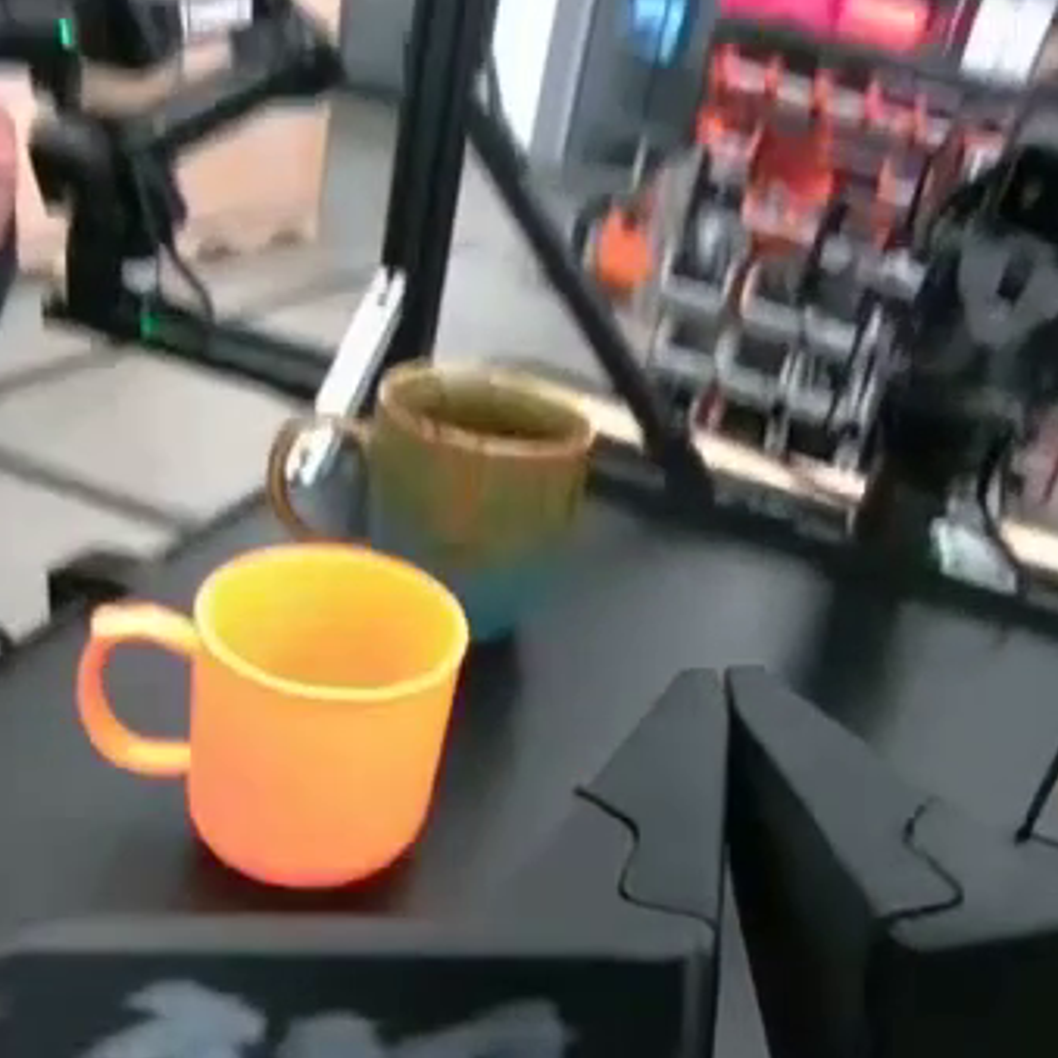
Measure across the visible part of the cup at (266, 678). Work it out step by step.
Physical size ≈ 10.7 cm
Endpoints: (224, 860), (298, 547)
Size in the image = √((298 - 224)² + (860 - 547)²) = 322 px
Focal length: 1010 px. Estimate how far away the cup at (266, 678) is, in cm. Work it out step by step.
Depth = focal length · physical size / size in the image = 1010 · 10.7 / 322 = 33.6 cm
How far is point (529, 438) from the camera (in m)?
0.497
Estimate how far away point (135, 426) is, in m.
2.754
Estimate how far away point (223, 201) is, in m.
3.442
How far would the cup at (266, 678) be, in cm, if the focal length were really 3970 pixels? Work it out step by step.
Depth = focal length · physical size / size in the image = 3970 · 10.7 / 322 = 131.9 cm
